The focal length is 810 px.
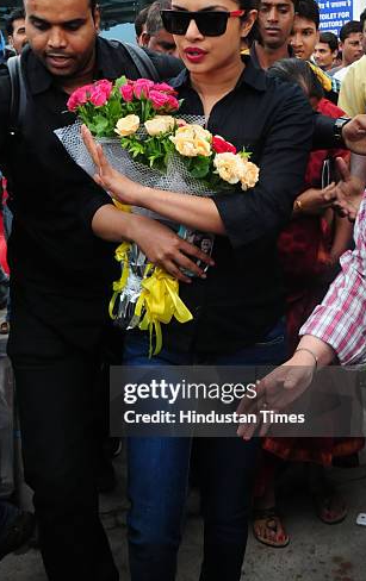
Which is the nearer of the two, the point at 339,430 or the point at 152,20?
the point at 339,430

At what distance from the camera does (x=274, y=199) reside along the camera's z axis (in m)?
1.99

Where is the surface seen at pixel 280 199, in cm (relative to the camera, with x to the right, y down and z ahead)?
(24, -23, 201)

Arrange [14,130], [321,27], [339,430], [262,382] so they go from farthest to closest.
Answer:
1. [321,27]
2. [339,430]
3. [14,130]
4. [262,382]

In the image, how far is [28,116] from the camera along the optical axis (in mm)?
2172

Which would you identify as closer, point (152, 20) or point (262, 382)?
point (262, 382)

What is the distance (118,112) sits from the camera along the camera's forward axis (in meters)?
1.92

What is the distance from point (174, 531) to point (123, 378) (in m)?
0.42

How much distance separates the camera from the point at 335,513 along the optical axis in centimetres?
317

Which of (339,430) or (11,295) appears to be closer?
(11,295)

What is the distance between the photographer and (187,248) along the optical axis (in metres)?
1.97

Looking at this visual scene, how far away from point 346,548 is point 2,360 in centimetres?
205

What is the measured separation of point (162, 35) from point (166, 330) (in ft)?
6.48

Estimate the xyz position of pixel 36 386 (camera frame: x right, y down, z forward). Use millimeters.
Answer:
(-405, 265, 2248)

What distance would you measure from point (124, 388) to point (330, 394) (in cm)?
122

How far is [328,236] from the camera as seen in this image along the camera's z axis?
3035 millimetres

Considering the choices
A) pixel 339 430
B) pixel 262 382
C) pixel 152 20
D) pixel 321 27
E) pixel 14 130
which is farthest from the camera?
pixel 321 27

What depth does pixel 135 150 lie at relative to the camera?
73.8 inches

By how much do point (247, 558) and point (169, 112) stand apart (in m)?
1.72

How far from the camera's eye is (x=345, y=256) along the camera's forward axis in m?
1.89

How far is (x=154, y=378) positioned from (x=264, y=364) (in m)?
0.30

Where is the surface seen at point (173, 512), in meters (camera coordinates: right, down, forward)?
(-0.02, 0.56, 2.07)

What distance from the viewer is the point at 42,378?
7.38 ft
